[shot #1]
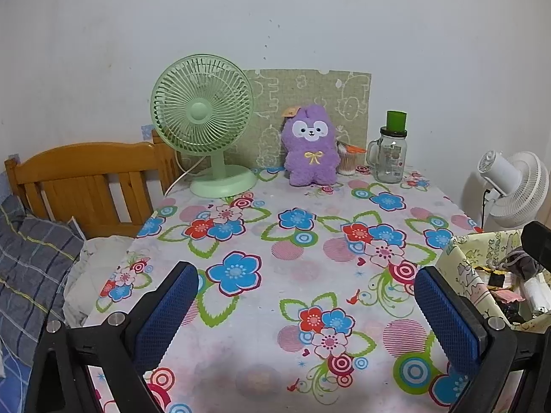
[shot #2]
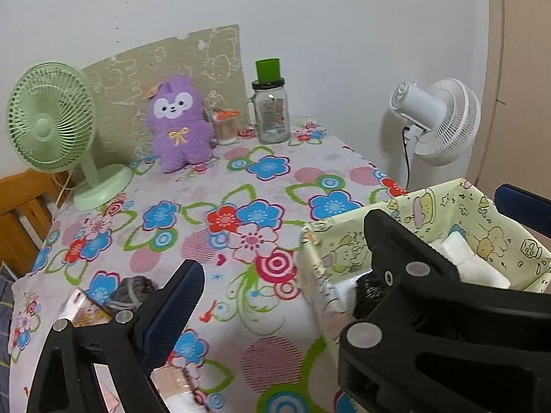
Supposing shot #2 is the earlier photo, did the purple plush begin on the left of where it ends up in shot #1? yes
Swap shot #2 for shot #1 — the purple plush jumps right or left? right
